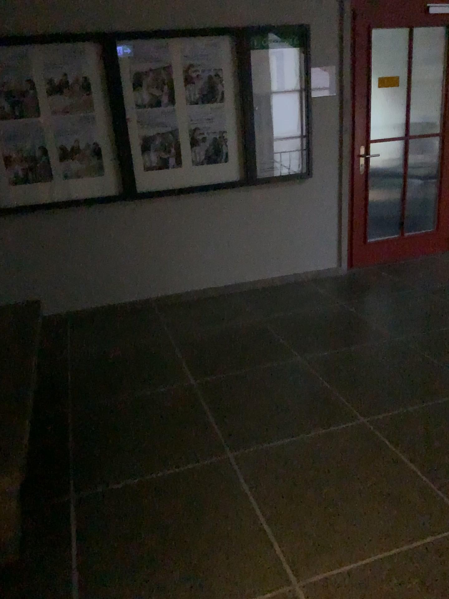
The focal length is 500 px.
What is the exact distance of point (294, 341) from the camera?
3.25m

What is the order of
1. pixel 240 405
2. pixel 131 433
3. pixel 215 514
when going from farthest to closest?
pixel 240 405
pixel 131 433
pixel 215 514

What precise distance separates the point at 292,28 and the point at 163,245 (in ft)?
6.29

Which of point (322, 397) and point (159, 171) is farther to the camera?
point (159, 171)

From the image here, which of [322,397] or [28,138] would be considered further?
[28,138]

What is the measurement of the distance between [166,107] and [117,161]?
1.76 ft

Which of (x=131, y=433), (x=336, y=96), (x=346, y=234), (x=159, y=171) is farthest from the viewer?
(x=346, y=234)

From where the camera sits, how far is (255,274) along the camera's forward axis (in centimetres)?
427

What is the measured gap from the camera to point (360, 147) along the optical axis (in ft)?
13.8

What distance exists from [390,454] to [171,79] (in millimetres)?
2898

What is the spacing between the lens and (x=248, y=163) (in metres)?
3.98

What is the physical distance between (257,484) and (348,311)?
1935mm

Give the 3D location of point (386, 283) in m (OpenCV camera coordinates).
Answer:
(1.36, -0.08, 4.16)

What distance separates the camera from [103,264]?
12.7ft

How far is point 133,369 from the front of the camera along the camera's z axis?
3047mm

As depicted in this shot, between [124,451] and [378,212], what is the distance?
3.45 meters

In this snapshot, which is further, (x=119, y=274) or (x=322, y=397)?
(x=119, y=274)

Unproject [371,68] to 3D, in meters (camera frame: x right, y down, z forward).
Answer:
(1.25, -1.89, 4.17)

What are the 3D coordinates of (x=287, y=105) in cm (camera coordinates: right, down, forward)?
(50, -147, 389)

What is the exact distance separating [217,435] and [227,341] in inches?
41.0

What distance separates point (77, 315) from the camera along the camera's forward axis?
3.90 metres

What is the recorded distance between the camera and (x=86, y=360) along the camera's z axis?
322cm

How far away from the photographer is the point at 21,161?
347cm
